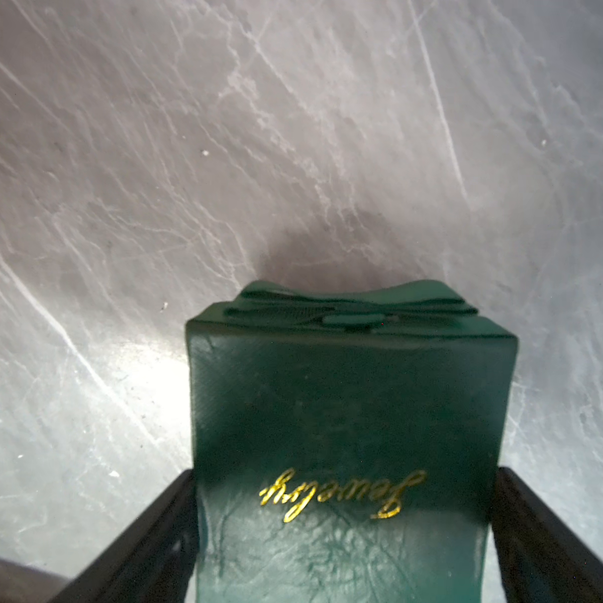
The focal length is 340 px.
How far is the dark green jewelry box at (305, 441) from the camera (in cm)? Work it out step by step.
Real size ≈ 8.1 cm
Opposite edges: (194, 441), (500, 441)
Size in pixels = 500 - 194 = 306 px
Distance = focal length · real size / size in pixels = 340 · 8.1 / 306 = 9.0 cm
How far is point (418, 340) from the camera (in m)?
0.086
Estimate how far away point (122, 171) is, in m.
0.115
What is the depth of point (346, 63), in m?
0.110
